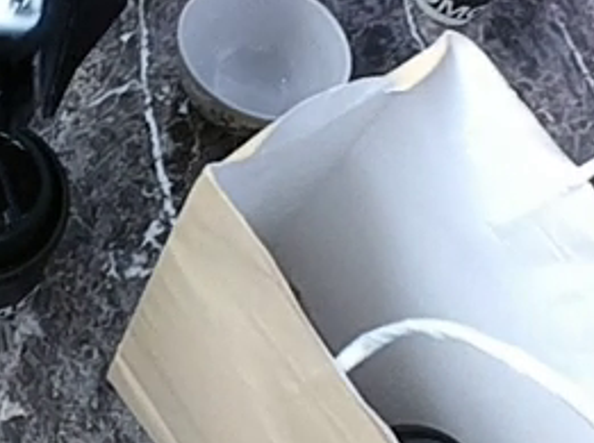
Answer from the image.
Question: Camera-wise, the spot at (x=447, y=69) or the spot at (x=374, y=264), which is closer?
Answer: the spot at (x=447, y=69)

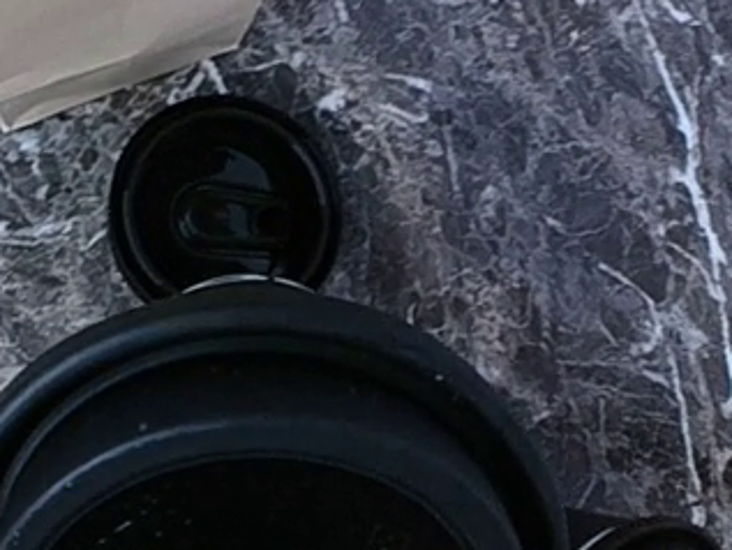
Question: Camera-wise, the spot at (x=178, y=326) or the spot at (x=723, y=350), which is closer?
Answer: the spot at (x=178, y=326)

